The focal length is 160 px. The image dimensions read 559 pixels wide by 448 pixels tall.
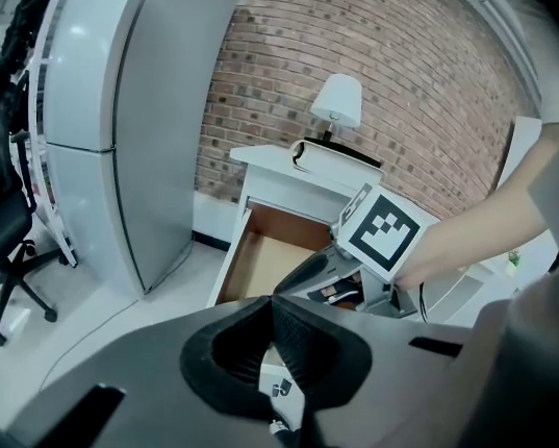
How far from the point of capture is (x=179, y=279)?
0.756m

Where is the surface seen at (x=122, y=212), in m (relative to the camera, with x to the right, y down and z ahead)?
(-0.495, -0.037, 0.360)

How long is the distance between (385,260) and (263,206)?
10.63 inches

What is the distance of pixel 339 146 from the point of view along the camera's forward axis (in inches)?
10.16

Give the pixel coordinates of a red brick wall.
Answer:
(400,63)

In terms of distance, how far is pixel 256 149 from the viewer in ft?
1.075

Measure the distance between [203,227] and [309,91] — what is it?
3.306 feet

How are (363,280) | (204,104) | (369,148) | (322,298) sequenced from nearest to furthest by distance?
(363,280) < (322,298) < (204,104) < (369,148)

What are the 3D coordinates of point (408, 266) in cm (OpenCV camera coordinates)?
(13.3, 4.3, 13.7)

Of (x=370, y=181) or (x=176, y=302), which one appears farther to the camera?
(x=176, y=302)

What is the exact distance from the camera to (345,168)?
23.7 centimetres

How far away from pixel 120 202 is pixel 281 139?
29.12 inches

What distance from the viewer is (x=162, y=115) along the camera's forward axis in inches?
15.15

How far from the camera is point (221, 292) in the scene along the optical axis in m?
0.267

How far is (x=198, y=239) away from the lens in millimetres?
1009

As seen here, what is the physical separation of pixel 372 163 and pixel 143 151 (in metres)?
0.628

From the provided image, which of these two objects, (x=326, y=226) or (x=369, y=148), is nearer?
(x=326, y=226)

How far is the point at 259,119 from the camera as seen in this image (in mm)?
698
